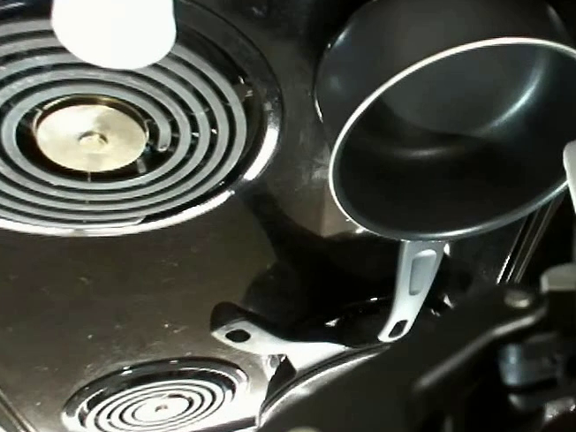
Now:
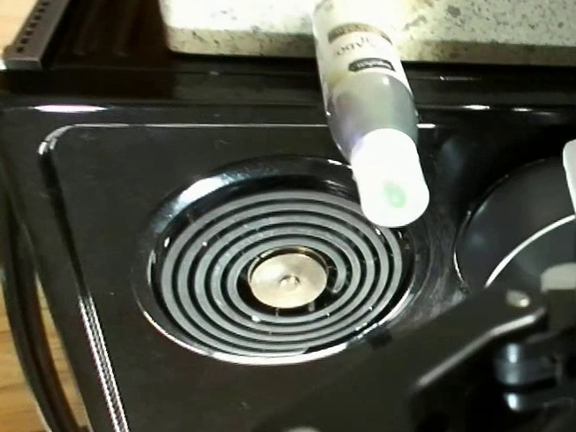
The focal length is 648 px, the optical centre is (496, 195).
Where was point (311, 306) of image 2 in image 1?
[136, 168]
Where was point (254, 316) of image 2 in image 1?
[56, 182]
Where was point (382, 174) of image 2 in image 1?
out of view
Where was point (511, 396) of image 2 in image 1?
moved
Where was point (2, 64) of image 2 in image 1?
out of view
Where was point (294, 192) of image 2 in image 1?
hidden
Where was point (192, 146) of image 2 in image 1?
out of view
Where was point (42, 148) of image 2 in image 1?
out of view
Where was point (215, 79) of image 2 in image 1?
out of view
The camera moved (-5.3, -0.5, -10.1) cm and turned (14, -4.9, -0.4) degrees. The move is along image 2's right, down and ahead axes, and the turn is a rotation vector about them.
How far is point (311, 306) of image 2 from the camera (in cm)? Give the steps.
Same point in image 1: (136, 168)
Lens distortion: small
Without the rotation = (136, 168) rotated by (-14, 4.9, 0.4) degrees = (199, 324)
Shift in x = 199 - 311 = -112 px
Pixels from centre = 199 - 496 = -297 px
Depth = (focal length * move right - pixels from centre * move ahead) / shift = (648 * (-5.3) - (-297) * (-10.1)) / (-112) = (-3434.4 - 2999.7) / (-112) = -6434.1 / (-112) = 57.4 cm
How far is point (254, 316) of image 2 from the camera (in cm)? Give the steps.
Same point in image 1: (56, 182)
Lens distortion: small
Without the rotation = (56, 182) rotated by (-14, 4.9, 0.4) degrees = (123, 337)
Shift in x = 123 - 254 = -131 px
Pixels from centre = 123 - 496 = -373 px
Depth = (focal length * move right - pixels from centre * move ahead) / shift = (648 * (-5.3) - (-373) * (-10.1)) / (-131) = (-3434.4 - 3767.3) / (-131) = -7201.7 / (-131) = 55.0 cm
